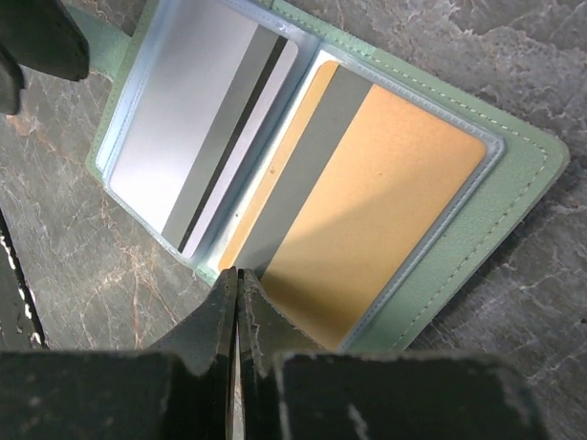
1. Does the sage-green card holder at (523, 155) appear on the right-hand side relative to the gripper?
yes
